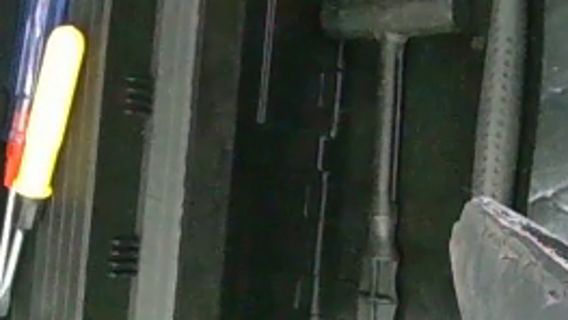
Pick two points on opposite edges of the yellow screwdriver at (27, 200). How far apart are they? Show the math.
Real span ≈ 14.7 cm
Edge pixels: (0, 316), (70, 26)
Span in the image = √((70 - 0)² + (316 - 26)²) = 298 px
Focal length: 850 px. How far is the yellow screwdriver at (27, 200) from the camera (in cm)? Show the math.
Distance = focal length × real span / span in the image = 850 × 14.7 / 298 = 41.9 cm
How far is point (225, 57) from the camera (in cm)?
32.5
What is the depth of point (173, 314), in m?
0.312
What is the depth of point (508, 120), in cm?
37.0
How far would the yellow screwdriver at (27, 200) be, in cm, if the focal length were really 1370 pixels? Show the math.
Distance = focal length × real span / span in the image = 1370 × 14.7 / 298 = 67.6 cm
